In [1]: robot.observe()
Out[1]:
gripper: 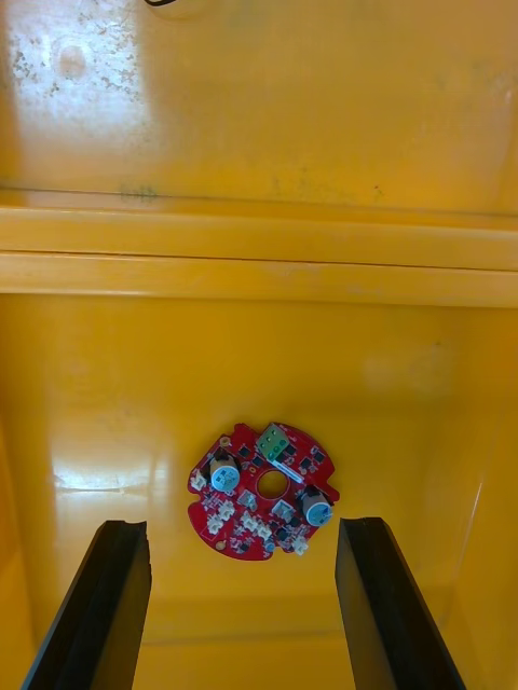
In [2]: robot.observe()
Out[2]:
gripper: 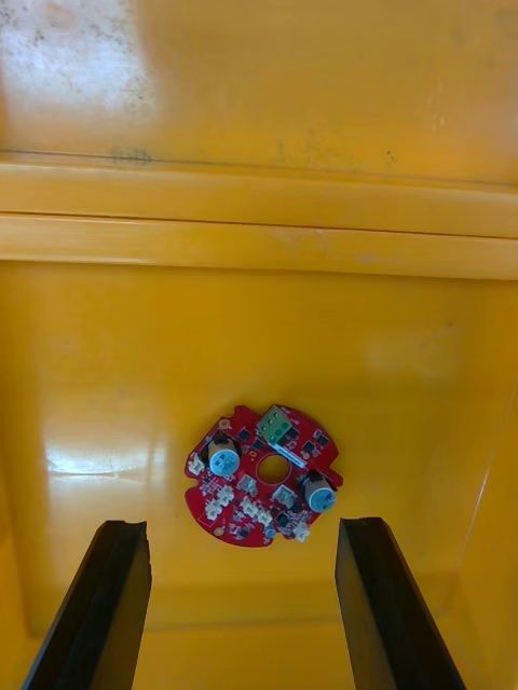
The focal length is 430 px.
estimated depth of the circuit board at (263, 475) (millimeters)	249
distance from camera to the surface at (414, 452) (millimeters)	262
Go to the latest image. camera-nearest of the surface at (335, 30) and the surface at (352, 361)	surface at (335, 30)
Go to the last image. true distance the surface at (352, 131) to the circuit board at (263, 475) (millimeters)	189
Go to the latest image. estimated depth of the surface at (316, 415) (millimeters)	245
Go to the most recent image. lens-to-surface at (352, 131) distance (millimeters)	194
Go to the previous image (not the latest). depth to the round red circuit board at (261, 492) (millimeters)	259
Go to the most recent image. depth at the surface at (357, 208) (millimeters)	143
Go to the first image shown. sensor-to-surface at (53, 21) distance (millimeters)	180
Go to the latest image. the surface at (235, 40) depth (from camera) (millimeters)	177
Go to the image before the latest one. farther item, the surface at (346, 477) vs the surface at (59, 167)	surface at (346, 477)
